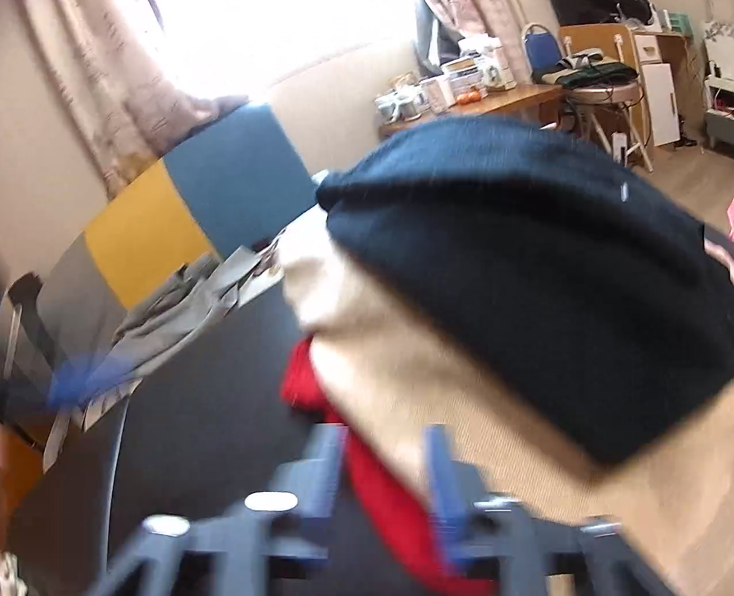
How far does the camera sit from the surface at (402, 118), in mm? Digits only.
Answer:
1223
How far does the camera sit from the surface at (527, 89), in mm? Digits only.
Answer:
1063
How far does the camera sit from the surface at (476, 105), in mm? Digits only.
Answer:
1045
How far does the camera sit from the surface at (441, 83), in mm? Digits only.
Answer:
1074
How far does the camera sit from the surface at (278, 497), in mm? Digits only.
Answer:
70
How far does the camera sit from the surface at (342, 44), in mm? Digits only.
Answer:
1190
